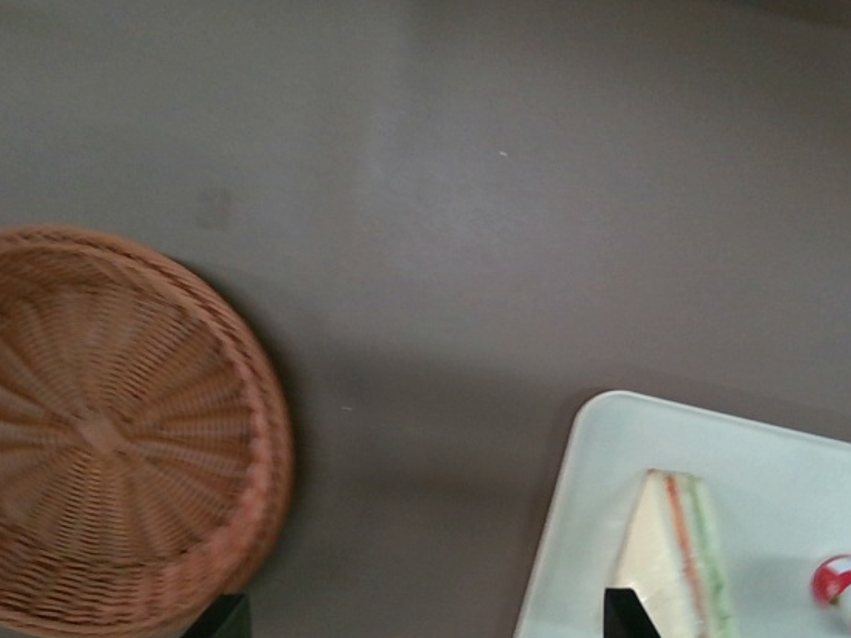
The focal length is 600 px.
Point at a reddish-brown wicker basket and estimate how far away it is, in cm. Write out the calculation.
Pixel: (132, 436)
Edges: (131, 243), (131, 637)
Apparent size = 637 - 243 = 394 px
Real size ≈ 27.8 cm
Depth = focal length × real size / apparent size = 600 × 27.8 / 394 = 42.3 cm
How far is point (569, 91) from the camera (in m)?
0.431
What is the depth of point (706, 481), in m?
0.473
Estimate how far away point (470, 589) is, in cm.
48.8
